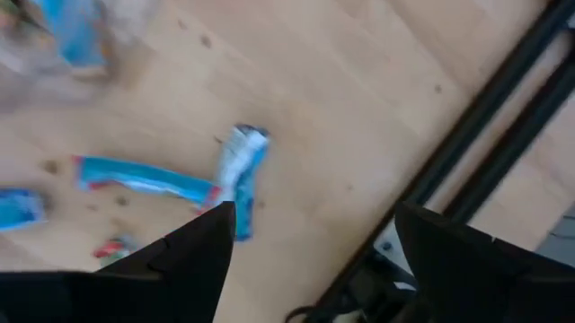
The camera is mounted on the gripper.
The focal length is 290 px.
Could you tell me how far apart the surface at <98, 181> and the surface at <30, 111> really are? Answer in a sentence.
Taking depth into account, the surface at <98, 181> and the surface at <30, 111> are 0.096 m apart.
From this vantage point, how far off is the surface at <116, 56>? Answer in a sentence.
From where the picture was taken, the surface at <116, 56> is about 0.269 m away.
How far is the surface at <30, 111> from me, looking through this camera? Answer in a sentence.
From where the picture was taken, the surface at <30, 111> is about 0.269 m away.
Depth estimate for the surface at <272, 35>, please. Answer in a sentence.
The distance between the lens and the surface at <272, 35> is 0.282 m.
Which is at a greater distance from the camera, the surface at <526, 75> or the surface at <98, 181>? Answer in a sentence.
In this photo, of the surface at <526, 75> and the surface at <98, 181>, the more distant one is the surface at <526, 75>.
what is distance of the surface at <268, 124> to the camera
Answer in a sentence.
Measured from the camera, the surface at <268, 124> is 0.295 m away.
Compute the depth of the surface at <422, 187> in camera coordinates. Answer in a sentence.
The camera sees the surface at <422, 187> at a depth of 0.309 m.
